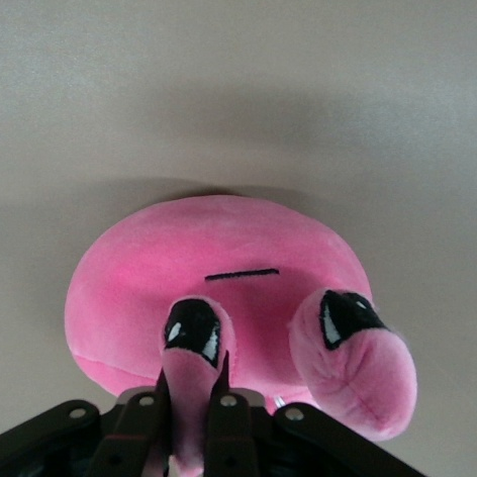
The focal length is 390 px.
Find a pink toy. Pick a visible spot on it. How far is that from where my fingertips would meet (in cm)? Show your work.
Where the fingertips would meet: at (196, 386), depth ≈ 16.4 cm
Pink toy: at (194, 279), depth ≈ 18.4 cm
Ahead = object depth - fingertip depth = 18.4 - 16.4 = 2.0 cm
Right of the fingertips ≈ -0.2 cm
Down from the fingertips ≈ -4.3 cm
Straight-line distance = √(ahead² + right² + down²) = √(2.0² + (-0.2)² + (-4.3)²) = 4.7 cm
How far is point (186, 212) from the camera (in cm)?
20.1
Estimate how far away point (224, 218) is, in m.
0.197
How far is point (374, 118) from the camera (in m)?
0.281
